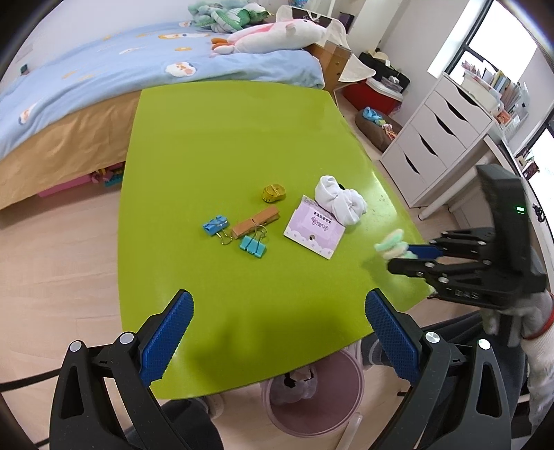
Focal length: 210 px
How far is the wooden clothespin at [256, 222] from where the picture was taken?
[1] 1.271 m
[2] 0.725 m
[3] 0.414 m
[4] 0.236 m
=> 4
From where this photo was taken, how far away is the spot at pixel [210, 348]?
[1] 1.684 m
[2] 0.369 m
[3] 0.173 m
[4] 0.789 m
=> 3
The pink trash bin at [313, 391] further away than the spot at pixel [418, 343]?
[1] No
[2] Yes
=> 2
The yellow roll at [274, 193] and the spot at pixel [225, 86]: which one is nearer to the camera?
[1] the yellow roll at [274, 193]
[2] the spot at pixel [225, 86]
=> 1
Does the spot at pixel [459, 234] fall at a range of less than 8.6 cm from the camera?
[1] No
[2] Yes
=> 1
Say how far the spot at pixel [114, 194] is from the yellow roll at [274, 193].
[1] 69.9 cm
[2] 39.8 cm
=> 1
